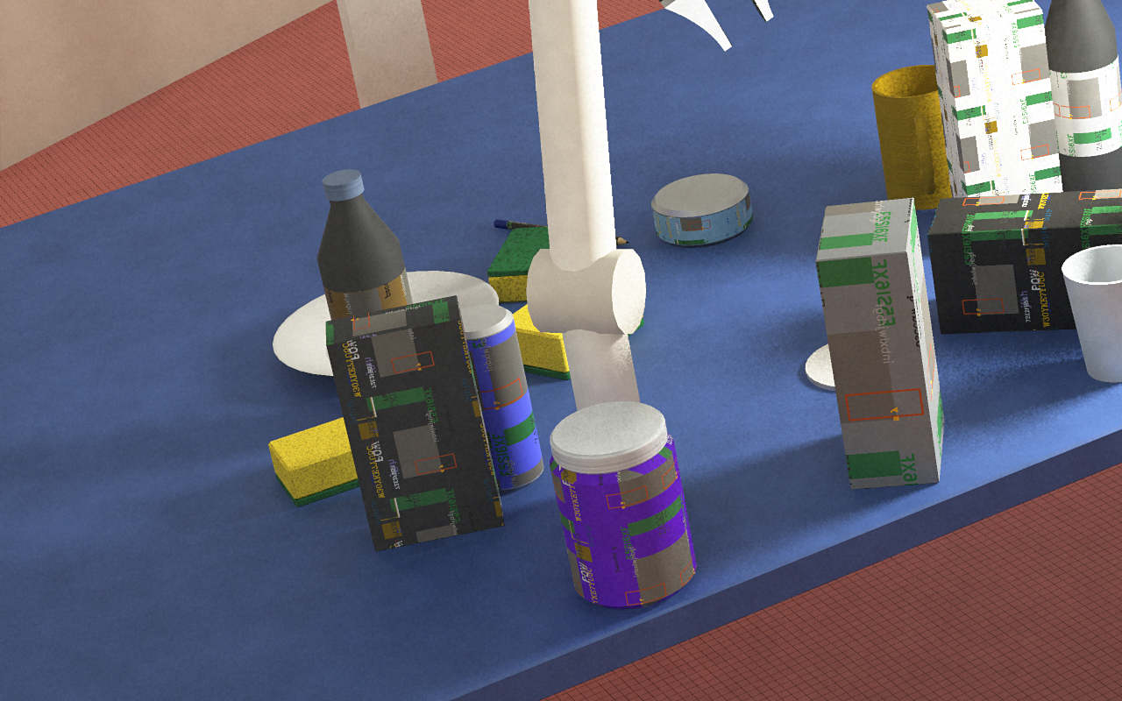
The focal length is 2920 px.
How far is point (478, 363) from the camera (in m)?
2.12
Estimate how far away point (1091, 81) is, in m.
2.40
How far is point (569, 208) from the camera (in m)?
2.01
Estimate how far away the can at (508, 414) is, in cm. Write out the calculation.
Real size: about 14.1 cm
Endpoints: (484, 304), (524, 487)
Size in the image = sqrt((524 - 484)^2 + (487 - 304)^2) = 187 px
Depth = focal length * real size / size in the image = 2920 * 14.1 / 187 = 220.2 cm
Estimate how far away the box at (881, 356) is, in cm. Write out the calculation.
Real size: about 20.2 cm
Endpoints: (860, 202), (899, 485)
Size in the image = sqrt((899 - 860)^2 + (485 - 202)^2) = 286 px
Depth = focal length * real size / size in the image = 2920 * 20.2 / 286 = 206.2 cm
